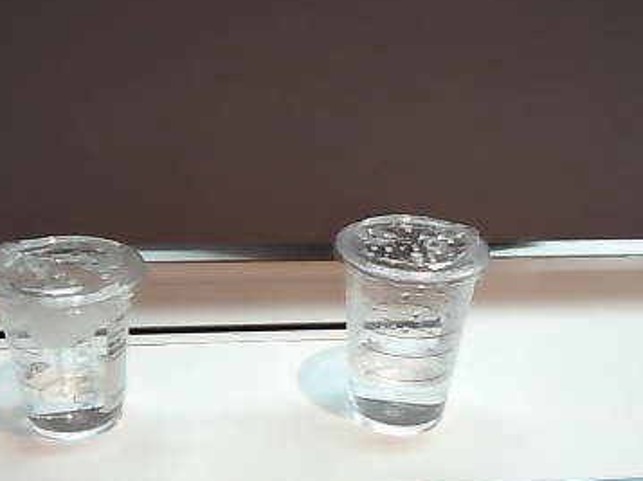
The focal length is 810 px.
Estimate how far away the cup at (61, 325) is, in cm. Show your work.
True span: about 12.5 cm
Opposite edges: (61, 236), (61, 438)
Span in pixels = 438 - 236 = 202 px
Distance from the camera = focal length * true span / span in pixels = 810 * 12.5 / 202 = 50.1 cm
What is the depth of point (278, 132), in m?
0.703
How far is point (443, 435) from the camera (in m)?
0.534
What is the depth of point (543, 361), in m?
0.627
